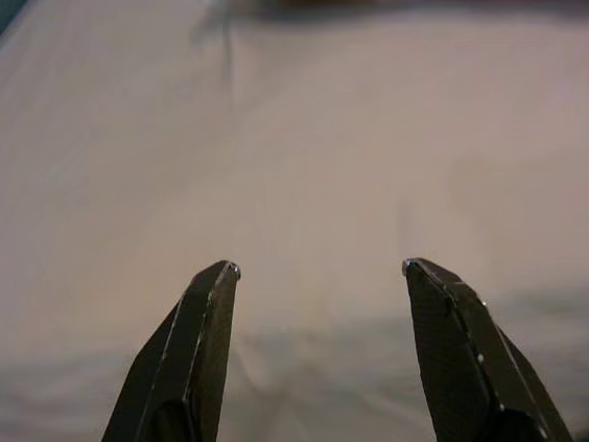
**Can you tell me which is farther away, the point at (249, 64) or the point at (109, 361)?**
The point at (249, 64)

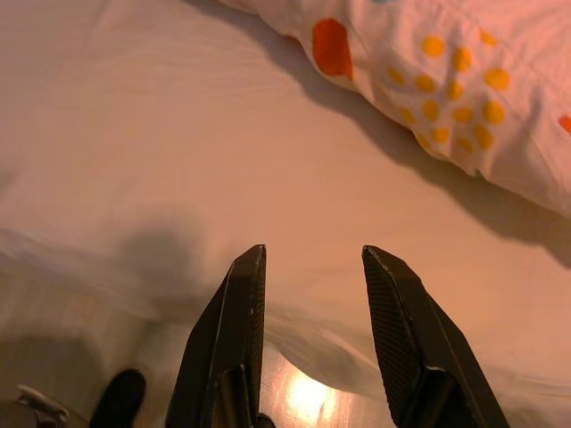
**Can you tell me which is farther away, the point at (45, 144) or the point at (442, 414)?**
The point at (45, 144)

